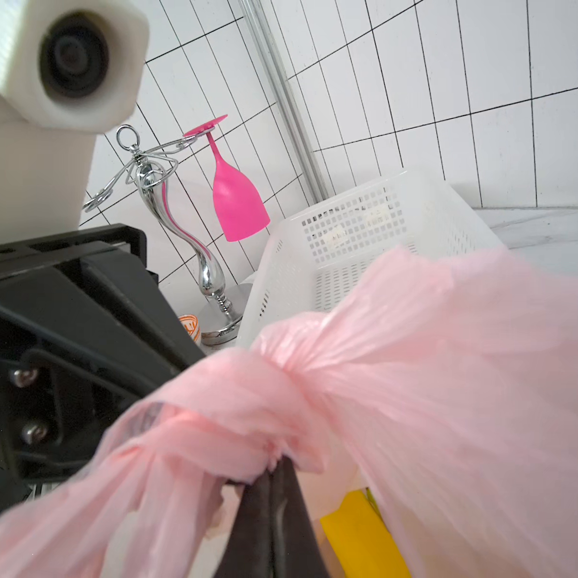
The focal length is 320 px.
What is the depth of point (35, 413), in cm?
10.3
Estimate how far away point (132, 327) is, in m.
0.107
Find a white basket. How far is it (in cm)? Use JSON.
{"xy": [407, 209], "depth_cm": 54.2}
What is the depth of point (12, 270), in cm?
9.5
